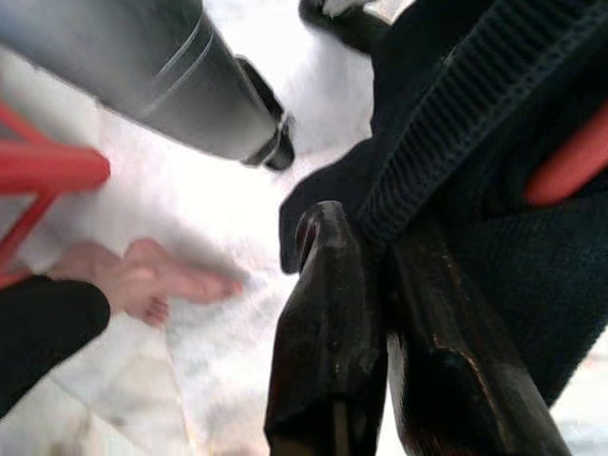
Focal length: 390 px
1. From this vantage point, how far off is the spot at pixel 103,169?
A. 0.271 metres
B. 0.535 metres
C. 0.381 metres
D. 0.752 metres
D. 0.752 metres
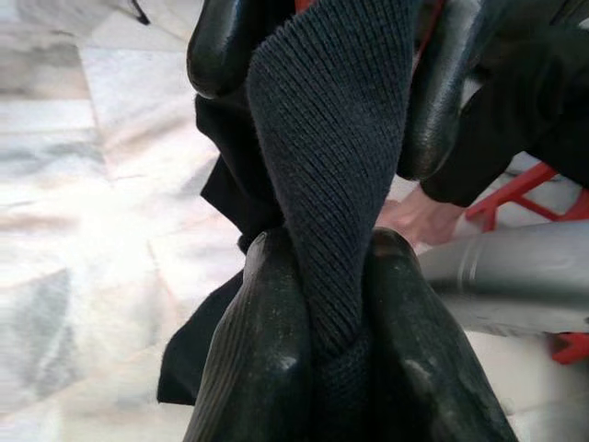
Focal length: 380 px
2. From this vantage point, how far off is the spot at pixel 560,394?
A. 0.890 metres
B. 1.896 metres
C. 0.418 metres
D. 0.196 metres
A. 0.890 metres
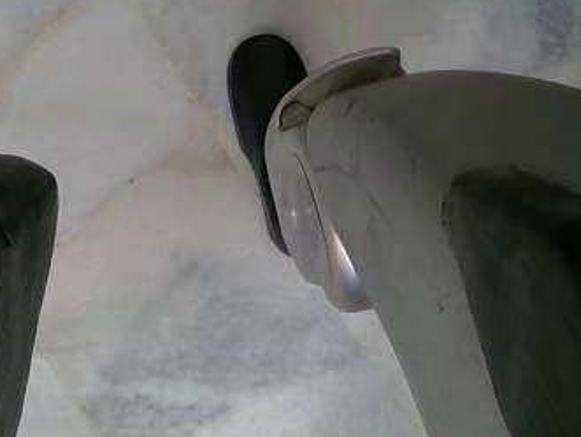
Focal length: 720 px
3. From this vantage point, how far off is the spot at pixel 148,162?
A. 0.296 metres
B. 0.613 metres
B. 0.613 metres
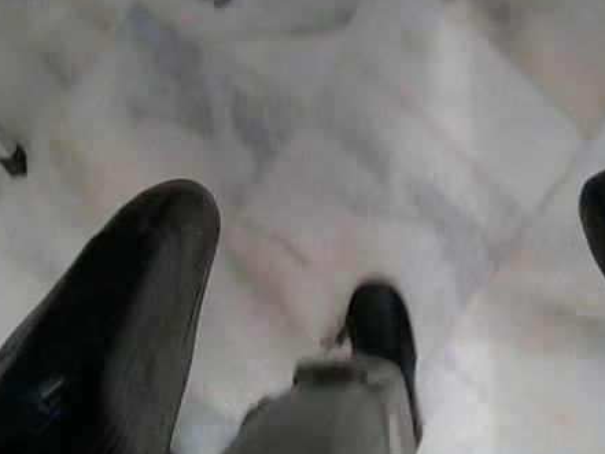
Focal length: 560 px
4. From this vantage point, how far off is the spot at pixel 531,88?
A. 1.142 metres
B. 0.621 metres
B. 0.621 metres
